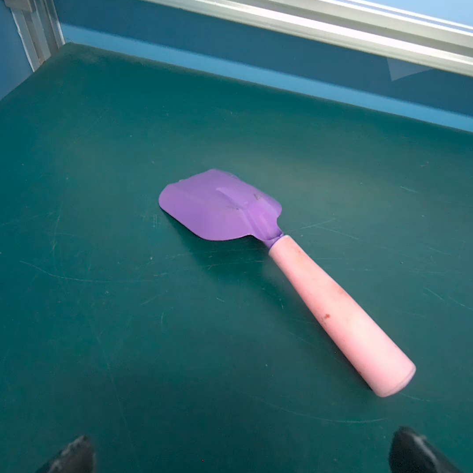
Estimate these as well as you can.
What should the robot do to move the pink handle located at (380, 361) to where the purple spatula located at (224, 210) is? Give the distances along the camera's left/right, up/down and forward/back.
Options: right 8.4 cm, up 8.2 cm, forward 4.3 cm | left 8.4 cm, down 8.2 cm, forward 4.3 cm | right 8.4 cm, down 8.2 cm, forward 4.3 cm | left 8.4 cm, up 8.2 cm, forward 4.3 cm
=> left 8.4 cm, up 8.2 cm, forward 4.3 cm
Is the width of the pink handle shorter than 5.2 cm?
Options: No | Yes
=> Yes
